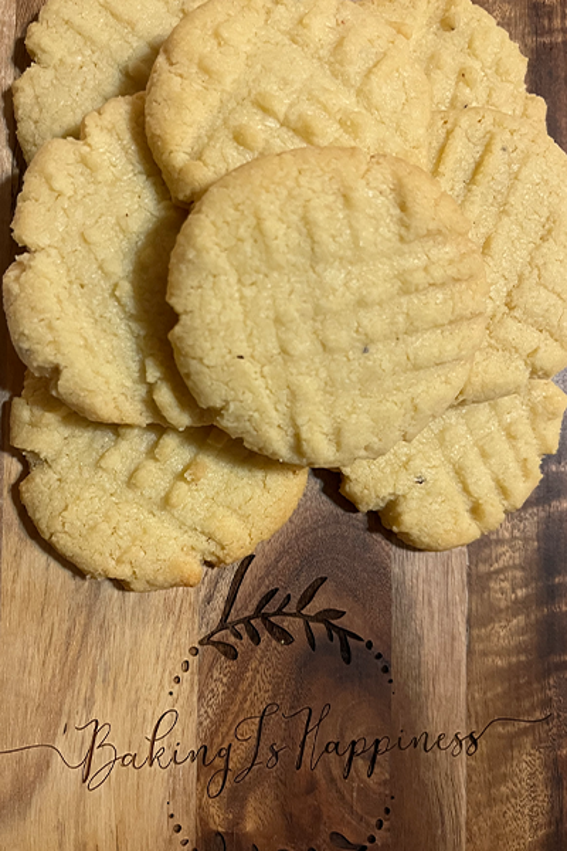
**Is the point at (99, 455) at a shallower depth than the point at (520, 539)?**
Yes.

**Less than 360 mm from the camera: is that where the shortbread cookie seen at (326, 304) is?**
Yes.

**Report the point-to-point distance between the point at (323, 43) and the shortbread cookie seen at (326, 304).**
60 mm.

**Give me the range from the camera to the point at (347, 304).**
239 mm.

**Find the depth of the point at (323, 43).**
250 mm.

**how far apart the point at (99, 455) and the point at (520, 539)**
116 mm.

